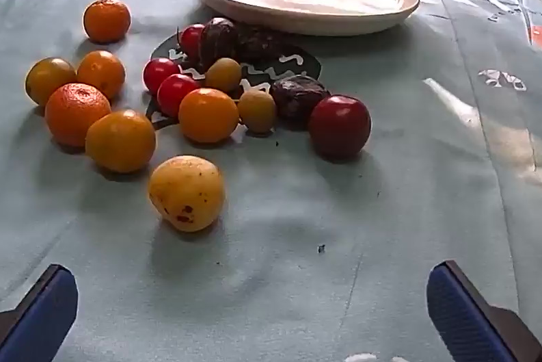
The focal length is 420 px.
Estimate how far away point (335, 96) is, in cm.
26.1
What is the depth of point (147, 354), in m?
0.156
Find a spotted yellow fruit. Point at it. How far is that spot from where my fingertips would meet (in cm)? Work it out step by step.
Where the fingertips would meet: pixel (258, 262), depth ≈ 12.9 cm
Spotted yellow fruit: pixel (186, 194), depth ≈ 19.9 cm
Forward = object depth - fingertip depth = 19.9 - 12.9 = 7.0 cm
Right of the fingertips ≈ -3.4 cm
Down from the fingertips ≈ -1.4 cm
Distance = √(forward² + right² + down²) = √(7.0² + (-3.4)² + (-1.4)²) = 7.9 cm
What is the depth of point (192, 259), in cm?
20.1
